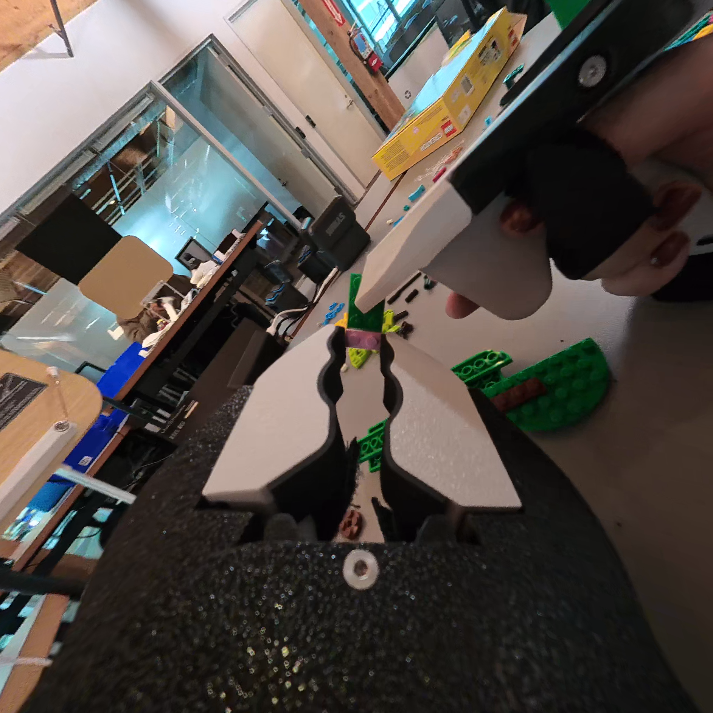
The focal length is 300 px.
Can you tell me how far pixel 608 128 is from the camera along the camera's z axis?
0.086 metres

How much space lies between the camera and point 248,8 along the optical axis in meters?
3.628

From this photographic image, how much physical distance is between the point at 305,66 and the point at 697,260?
550.1 centimetres

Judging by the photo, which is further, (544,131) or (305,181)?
(305,181)

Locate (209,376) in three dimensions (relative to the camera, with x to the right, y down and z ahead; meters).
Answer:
(-0.266, 0.037, 0.549)

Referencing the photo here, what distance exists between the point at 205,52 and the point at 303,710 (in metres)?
5.275

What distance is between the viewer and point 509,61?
540mm

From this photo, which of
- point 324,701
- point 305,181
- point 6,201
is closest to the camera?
point 324,701

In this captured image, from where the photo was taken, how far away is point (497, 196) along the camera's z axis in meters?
0.100

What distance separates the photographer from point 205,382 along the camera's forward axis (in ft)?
1.793

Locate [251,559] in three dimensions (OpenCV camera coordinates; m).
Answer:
(-0.017, 0.034, 0.050)

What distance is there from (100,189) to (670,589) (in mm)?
4459

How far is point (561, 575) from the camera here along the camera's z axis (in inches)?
2.05

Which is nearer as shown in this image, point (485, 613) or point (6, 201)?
point (485, 613)

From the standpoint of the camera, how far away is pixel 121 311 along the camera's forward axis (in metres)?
1.387

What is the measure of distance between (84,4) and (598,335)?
4.911 m

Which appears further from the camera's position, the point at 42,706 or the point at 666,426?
the point at 666,426

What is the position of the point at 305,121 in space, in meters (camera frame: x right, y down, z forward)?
(-0.680, -3.075, 4.020)

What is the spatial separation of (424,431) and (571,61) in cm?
9.5

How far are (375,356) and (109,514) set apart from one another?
8.106ft

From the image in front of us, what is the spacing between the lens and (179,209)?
3.420 metres

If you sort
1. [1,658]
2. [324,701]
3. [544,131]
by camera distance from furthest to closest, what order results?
[1,658]
[544,131]
[324,701]

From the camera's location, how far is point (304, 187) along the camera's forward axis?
4.669m
